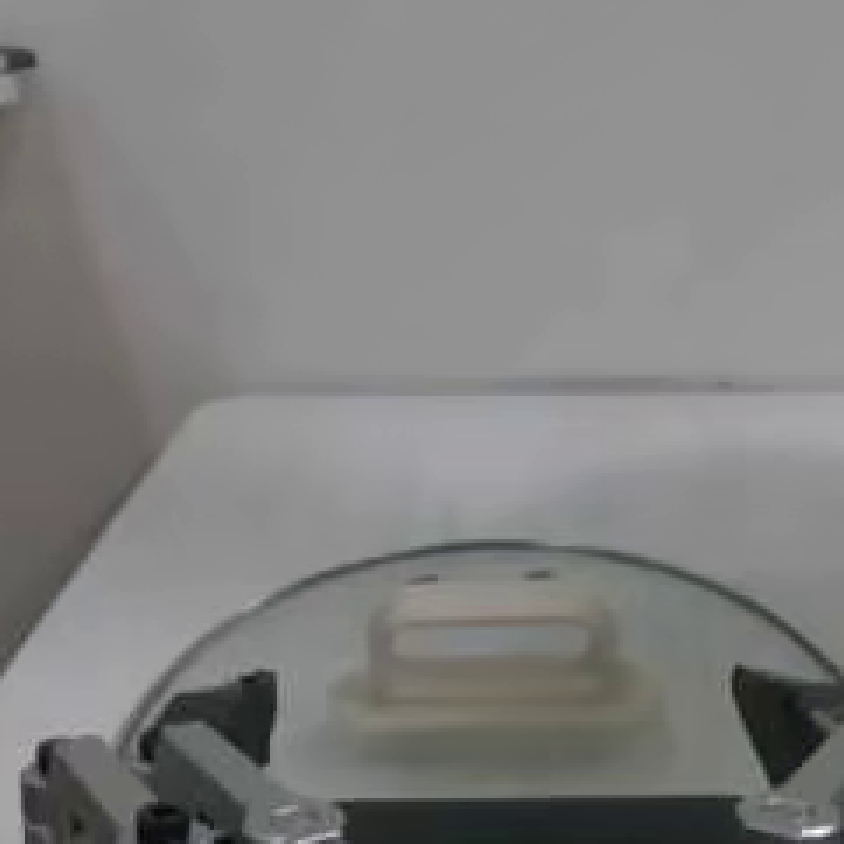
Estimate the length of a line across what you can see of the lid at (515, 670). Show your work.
Real span ≈ 27.1 cm
Endpoints: (173, 670), (835, 670)
Span in pixels = 835 - 173 = 662 px
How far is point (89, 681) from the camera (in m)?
0.484
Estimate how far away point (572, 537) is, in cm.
56.6
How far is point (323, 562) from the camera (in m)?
0.558
